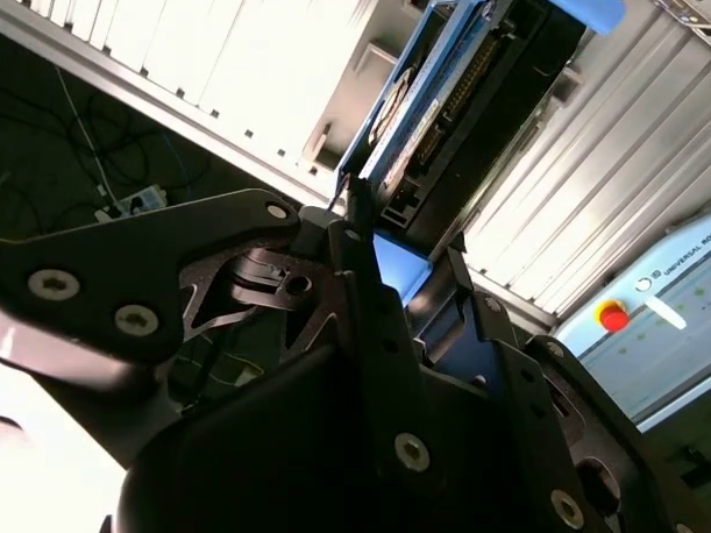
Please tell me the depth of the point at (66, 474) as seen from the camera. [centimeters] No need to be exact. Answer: approximately 7 centimeters
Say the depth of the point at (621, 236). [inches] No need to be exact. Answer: approximately 21 inches
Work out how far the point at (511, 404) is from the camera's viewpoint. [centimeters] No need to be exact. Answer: approximately 9 centimeters
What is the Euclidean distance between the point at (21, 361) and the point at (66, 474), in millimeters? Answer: approximately 19 millimeters
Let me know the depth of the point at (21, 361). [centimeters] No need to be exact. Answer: approximately 6 centimeters
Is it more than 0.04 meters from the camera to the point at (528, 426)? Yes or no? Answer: yes
